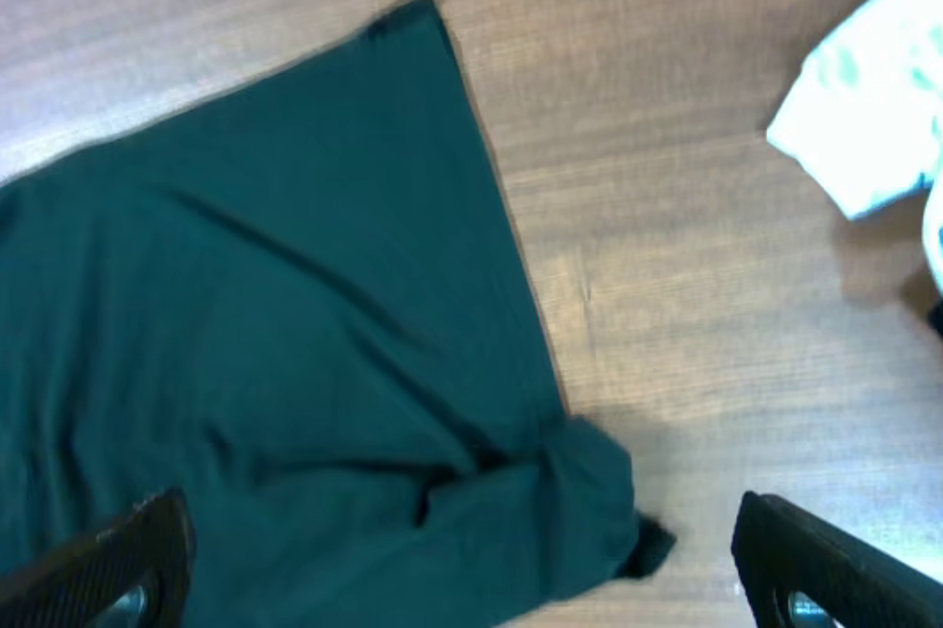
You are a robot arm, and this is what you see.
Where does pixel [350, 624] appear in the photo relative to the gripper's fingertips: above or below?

below

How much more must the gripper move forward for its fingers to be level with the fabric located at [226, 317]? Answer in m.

0.24 m

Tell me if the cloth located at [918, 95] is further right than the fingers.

yes

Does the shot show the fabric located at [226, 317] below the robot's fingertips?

no

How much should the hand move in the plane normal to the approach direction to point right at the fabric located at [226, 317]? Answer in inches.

6 in to the left; 3 in down

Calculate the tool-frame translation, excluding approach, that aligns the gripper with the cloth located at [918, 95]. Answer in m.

0.19 m to the right; 0.05 m up

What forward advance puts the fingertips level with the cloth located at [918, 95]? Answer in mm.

185 mm

